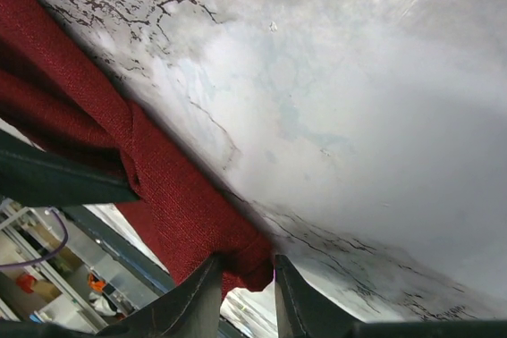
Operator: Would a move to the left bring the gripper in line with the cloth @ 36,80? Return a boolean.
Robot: True
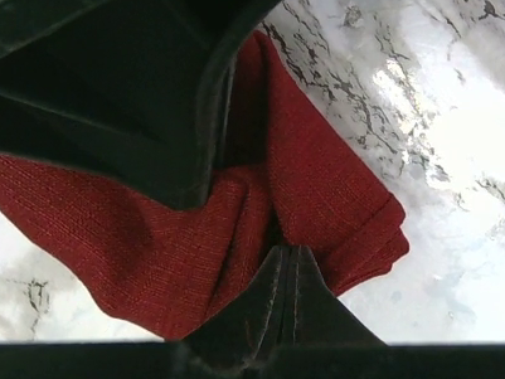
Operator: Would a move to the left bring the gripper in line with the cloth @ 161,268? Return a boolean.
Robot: True
